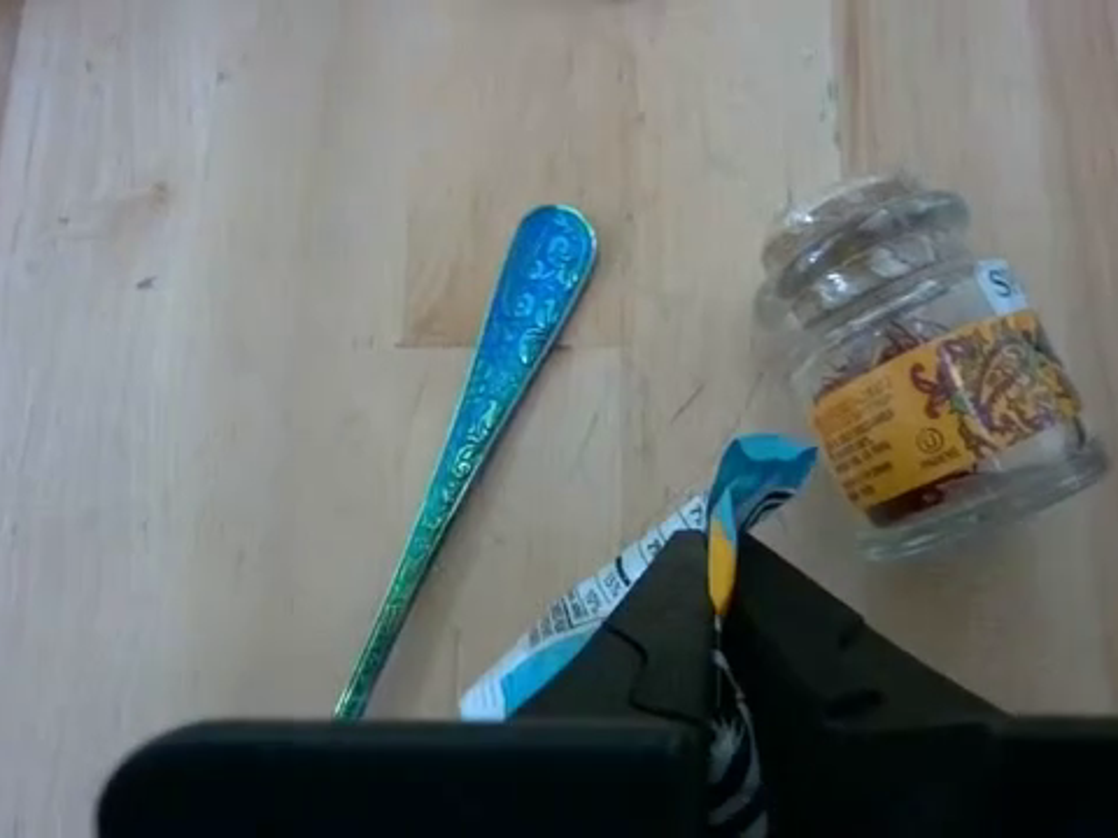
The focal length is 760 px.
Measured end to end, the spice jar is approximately 0.058 meters.
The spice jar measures 0.036 meters across.
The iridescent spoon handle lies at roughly 0.152 meters from the camera.
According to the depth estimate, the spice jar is 0.109 meters from the camera.
